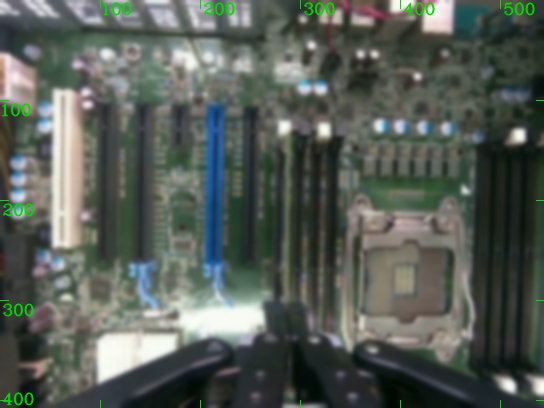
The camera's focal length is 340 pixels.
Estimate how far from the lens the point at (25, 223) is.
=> It's about 19.1cm away.
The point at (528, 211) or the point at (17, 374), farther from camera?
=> That's the point at (528, 211).
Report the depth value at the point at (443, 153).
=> Close to 20.6cm.
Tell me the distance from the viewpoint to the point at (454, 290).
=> Depth: 20.6cm.
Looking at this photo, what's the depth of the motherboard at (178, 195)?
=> Maybe 19.8cm.
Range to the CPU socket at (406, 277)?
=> Depth: 20.4cm.
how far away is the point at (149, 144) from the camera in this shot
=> 19.5cm from the camera.
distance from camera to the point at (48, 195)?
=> 19.3cm.
